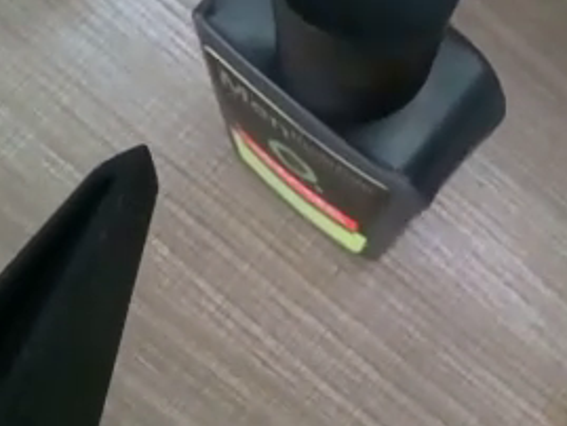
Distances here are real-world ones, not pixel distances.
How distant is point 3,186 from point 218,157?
69 millimetres

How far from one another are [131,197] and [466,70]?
0.06 metres

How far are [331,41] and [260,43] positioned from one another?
0.03 m

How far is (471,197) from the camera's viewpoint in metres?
0.23

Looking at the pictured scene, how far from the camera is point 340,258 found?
229 mm

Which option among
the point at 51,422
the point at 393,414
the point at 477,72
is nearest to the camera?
the point at 51,422

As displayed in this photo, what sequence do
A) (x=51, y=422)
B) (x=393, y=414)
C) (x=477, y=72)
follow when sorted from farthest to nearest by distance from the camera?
(x=393, y=414) > (x=477, y=72) > (x=51, y=422)

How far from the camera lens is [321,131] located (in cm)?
13.4

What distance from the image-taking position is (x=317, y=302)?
226 mm

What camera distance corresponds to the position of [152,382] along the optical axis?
0.22 metres

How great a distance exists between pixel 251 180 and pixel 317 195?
5.8 cm

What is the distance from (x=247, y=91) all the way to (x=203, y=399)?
114 millimetres

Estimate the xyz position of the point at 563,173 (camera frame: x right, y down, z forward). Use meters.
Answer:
(0.098, -0.014, 0.232)

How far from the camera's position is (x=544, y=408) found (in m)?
0.22

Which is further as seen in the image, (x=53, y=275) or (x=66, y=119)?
(x=66, y=119)

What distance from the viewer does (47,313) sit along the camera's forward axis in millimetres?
87

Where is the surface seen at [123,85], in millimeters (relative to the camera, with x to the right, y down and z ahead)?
(-54, -43, 241)

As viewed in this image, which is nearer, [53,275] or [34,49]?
[53,275]

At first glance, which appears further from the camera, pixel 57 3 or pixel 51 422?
pixel 57 3

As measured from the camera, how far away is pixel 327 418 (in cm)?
22.0

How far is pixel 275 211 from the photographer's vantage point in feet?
0.76

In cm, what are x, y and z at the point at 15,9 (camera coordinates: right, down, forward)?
(-9.1, -7.0, 24.6)
